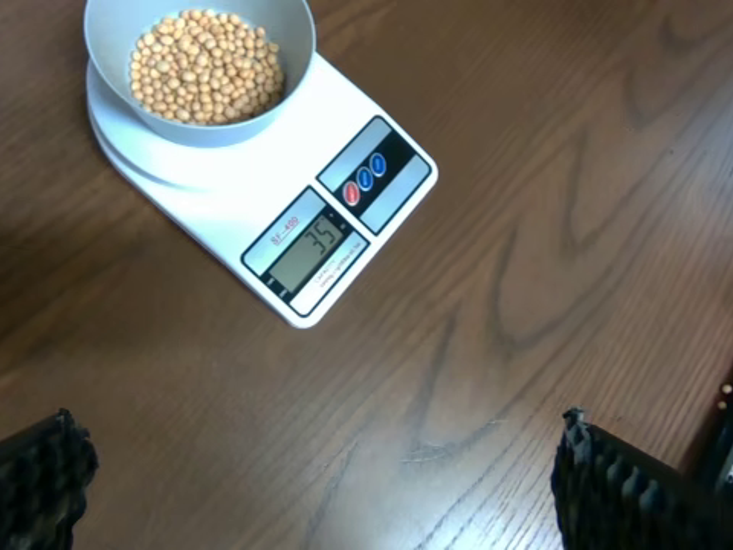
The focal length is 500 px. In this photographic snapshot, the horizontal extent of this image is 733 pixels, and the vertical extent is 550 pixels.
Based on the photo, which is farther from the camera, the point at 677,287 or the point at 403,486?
the point at 677,287

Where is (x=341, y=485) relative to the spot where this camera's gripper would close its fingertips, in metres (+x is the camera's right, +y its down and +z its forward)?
(-0.007, 0.094, 0.205)

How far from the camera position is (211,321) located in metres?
0.30

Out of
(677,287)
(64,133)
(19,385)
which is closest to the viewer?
(19,385)

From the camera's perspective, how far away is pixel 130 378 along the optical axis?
0.927ft

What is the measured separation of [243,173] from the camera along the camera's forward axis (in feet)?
0.97

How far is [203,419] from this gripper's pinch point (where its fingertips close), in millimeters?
219

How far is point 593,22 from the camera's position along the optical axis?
0.44 m

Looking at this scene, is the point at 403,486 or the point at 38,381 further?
the point at 403,486

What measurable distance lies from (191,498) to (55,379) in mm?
104

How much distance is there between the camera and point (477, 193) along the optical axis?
37.3cm

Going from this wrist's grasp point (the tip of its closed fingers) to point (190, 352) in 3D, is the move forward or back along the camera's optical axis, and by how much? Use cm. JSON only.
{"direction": "forward", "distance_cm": 20.0}

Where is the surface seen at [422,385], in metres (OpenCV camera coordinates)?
(0.036, 0.072, 0.327)

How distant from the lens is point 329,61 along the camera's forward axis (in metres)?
0.37

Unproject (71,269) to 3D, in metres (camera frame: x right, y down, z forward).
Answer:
(-0.180, -0.003, 0.288)

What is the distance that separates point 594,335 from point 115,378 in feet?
1.06

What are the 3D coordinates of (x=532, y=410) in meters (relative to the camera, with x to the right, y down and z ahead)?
(0.111, 0.091, 0.343)

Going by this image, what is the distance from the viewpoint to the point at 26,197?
291mm

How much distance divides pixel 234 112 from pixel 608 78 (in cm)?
32.5

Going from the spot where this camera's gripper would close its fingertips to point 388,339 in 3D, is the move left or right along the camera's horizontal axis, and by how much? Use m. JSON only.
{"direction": "right", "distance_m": 0.022}

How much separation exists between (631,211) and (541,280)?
0.10 m

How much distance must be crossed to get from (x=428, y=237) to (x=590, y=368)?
14.7cm

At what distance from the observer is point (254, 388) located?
300mm

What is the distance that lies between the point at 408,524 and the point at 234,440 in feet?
0.39

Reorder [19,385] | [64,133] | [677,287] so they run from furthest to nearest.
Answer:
1. [677,287]
2. [64,133]
3. [19,385]

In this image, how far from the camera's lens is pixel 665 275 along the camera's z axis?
39.7 centimetres

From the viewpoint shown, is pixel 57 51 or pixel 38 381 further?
pixel 57 51
